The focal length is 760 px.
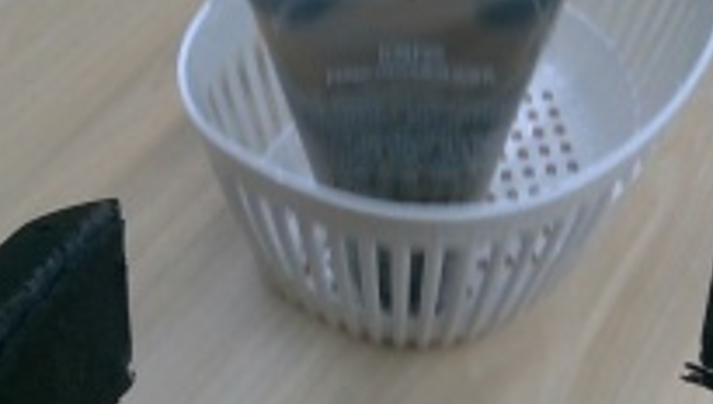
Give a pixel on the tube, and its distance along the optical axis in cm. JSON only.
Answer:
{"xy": [405, 71], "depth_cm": 15.7}

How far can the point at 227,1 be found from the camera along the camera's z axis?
7.95 inches

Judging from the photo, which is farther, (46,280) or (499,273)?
(499,273)

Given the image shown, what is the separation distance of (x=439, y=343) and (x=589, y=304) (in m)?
0.055

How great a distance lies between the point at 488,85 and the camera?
0.160 m

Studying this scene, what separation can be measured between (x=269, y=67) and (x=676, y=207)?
15.6 centimetres

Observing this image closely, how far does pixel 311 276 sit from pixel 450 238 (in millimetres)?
61

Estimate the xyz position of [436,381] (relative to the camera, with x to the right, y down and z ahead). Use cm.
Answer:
(2.6, 5.8, 24.7)

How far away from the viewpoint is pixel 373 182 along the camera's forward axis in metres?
0.189

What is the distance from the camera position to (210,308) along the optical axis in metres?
0.263

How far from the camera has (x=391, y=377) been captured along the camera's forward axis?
248 mm

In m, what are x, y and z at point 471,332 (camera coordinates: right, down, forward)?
(0.036, 0.041, 0.238)

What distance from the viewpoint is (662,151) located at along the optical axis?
0.947 ft

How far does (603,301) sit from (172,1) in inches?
8.80

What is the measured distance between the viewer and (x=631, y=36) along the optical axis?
0.260m

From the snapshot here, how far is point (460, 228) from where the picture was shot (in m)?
0.169

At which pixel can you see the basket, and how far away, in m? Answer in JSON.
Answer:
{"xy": [593, 92], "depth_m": 0.288}

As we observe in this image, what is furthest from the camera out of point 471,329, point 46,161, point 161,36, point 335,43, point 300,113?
point 161,36
